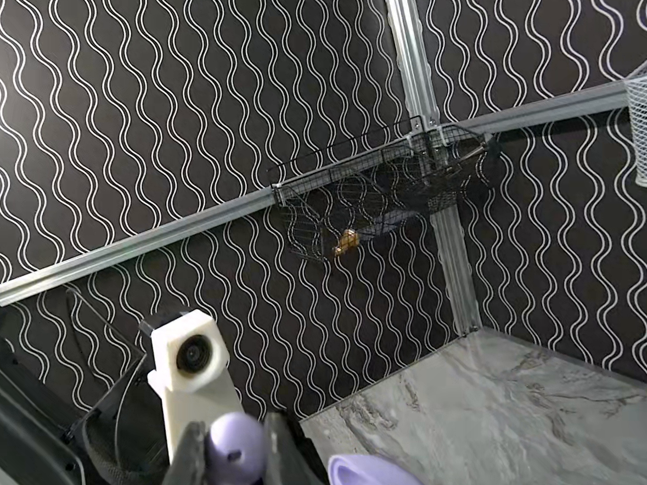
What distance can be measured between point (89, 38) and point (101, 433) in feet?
1.82

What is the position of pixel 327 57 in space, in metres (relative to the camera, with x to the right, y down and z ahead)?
(0.000, -0.333, 0.719)

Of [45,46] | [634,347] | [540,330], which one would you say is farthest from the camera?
[540,330]

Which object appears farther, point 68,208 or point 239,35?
point 239,35

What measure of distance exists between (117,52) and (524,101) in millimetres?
663

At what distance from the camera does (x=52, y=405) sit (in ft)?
0.90

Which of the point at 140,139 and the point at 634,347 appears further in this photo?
the point at 634,347

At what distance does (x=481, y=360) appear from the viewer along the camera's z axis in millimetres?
774

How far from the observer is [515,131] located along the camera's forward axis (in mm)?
714

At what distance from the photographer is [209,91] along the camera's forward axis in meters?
0.61

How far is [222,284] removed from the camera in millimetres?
655

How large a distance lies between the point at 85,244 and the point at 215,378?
18.83 inches

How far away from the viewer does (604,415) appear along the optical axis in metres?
0.62

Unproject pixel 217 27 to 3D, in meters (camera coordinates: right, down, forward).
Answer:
(-0.186, -0.352, 0.606)

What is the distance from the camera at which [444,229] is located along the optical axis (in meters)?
0.88

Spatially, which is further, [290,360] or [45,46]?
[290,360]

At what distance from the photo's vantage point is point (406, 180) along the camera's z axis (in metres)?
0.82

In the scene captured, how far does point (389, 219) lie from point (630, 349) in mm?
387

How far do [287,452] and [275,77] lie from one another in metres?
0.68

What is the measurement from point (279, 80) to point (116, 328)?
50.8 centimetres

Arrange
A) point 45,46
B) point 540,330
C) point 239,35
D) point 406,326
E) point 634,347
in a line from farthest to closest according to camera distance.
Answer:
point 406,326
point 540,330
point 634,347
point 239,35
point 45,46

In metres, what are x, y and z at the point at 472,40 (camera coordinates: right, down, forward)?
(0.246, -0.331, 0.714)

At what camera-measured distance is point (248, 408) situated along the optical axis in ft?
2.31
